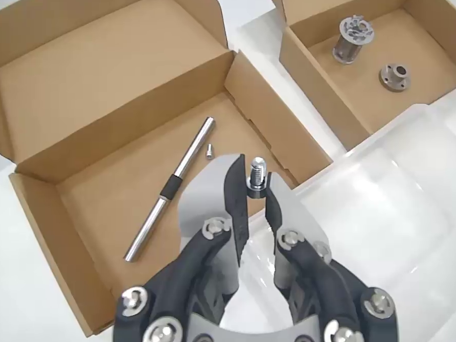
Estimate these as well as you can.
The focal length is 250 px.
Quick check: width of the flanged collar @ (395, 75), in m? 0.052 m
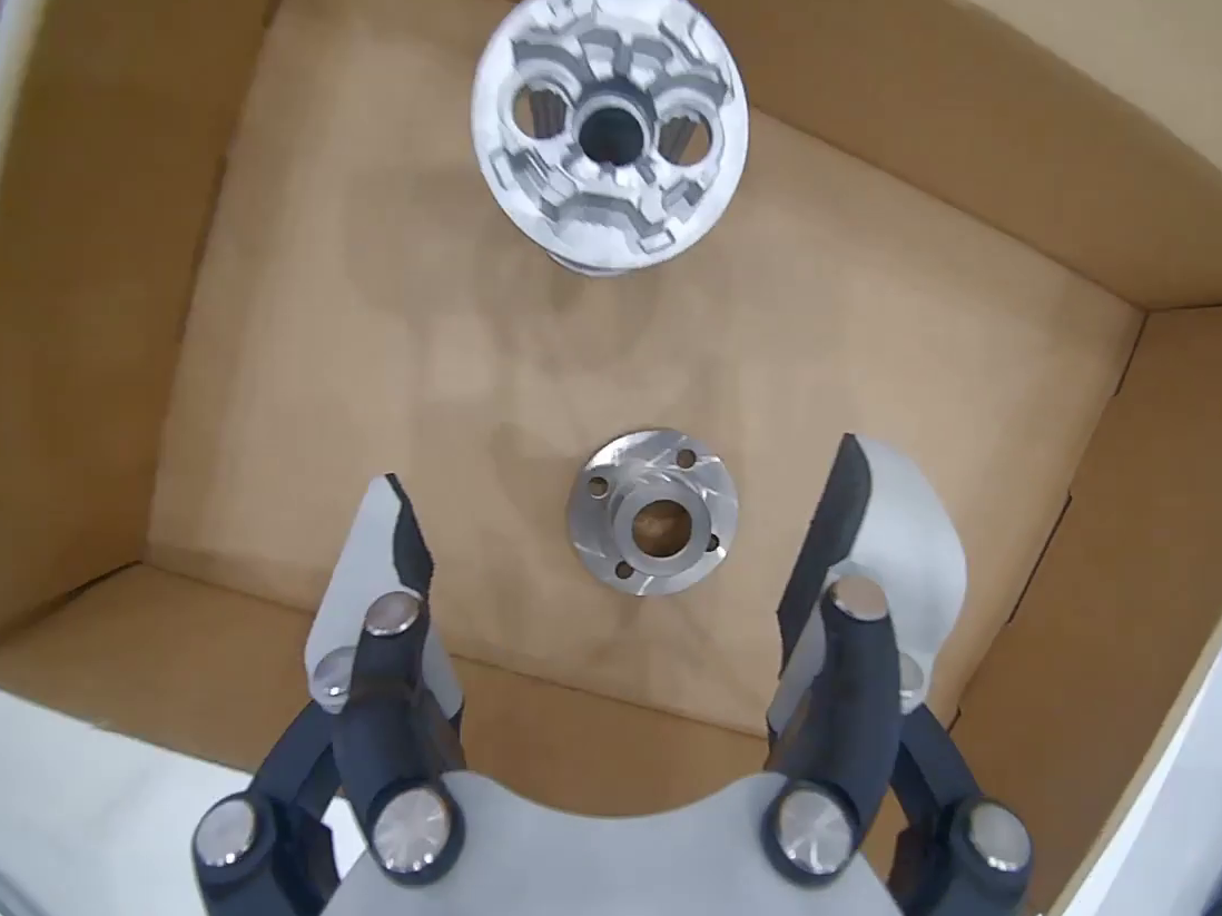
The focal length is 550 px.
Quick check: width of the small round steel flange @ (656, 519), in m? 0.056 m
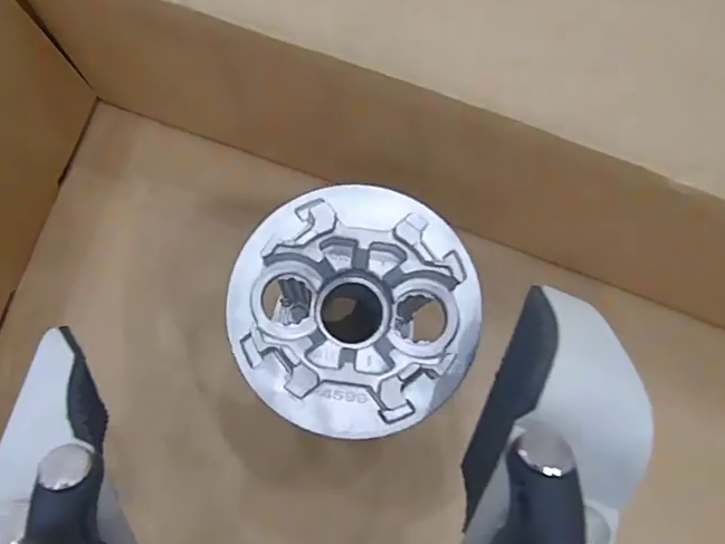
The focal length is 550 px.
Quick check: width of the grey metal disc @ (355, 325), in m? 0.055 m
